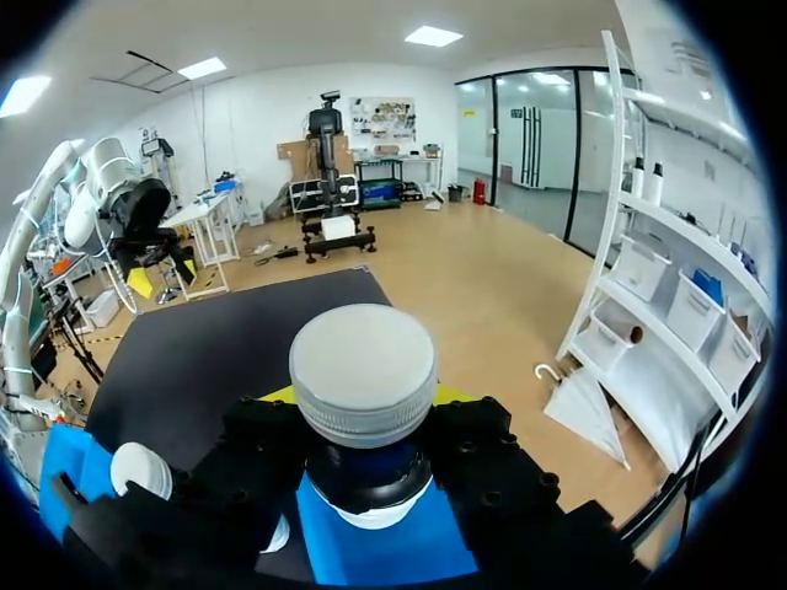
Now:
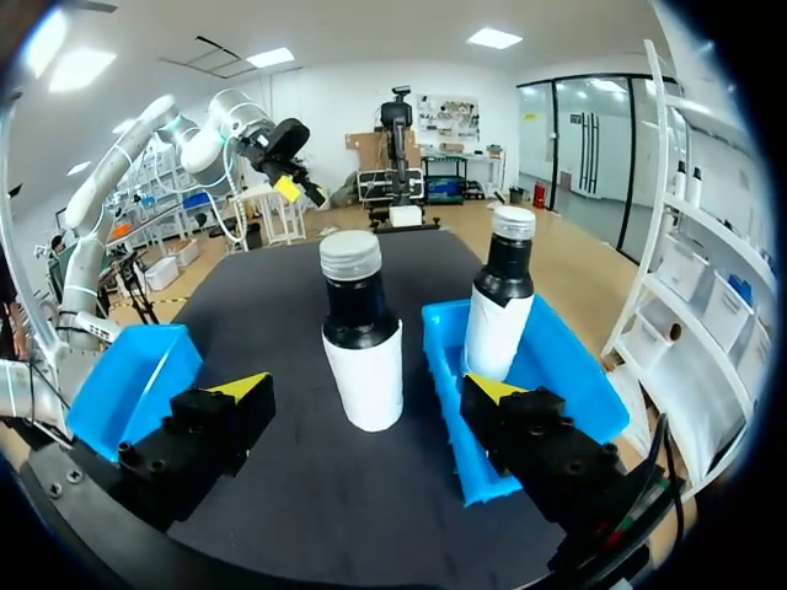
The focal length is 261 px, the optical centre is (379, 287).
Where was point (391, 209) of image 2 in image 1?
[323, 221]
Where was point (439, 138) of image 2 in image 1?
[374, 141]
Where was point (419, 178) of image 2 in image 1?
[353, 184]
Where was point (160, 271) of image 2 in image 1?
[101, 306]
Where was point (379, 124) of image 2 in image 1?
[308, 133]
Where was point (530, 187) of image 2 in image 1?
[470, 183]
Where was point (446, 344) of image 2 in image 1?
hidden
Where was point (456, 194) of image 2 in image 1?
[393, 197]
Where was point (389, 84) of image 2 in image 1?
[319, 89]
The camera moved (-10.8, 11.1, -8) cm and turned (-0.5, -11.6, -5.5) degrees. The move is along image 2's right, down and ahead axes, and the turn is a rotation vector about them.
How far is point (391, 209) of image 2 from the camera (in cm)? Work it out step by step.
Match in image 1: (323, 221)
Lens distortion: small
Without the rotation = (323, 221) rotated by (0.5, 11.6, 5.5) degrees = (383, 217)
Disparity in x = 383 - 391 = -8 px, too small to triangulate
Estimated depth: about 247.9 cm
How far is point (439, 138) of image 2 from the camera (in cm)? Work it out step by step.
Match in image 1: (374, 141)
Lens distortion: too large to triangulate
Estimated depth: about 375.4 cm
